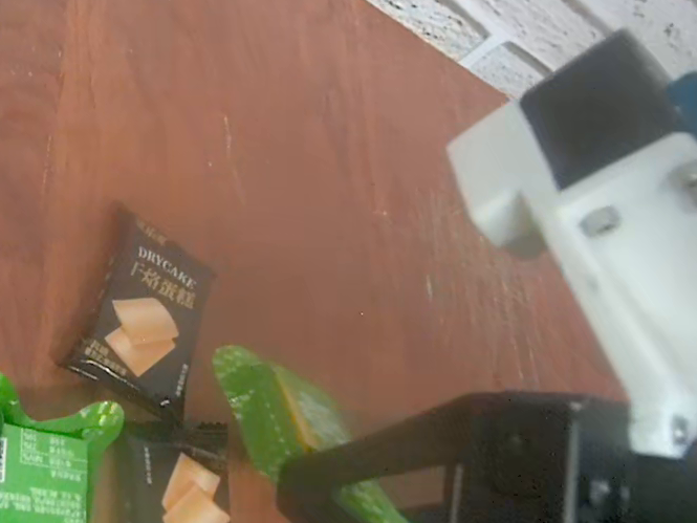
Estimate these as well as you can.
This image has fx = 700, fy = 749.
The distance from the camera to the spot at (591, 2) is 62.5cm.
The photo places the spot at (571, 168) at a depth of 21.7cm.
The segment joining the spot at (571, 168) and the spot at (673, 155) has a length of 2.0cm.
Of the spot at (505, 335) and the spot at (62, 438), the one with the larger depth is the spot at (505, 335).
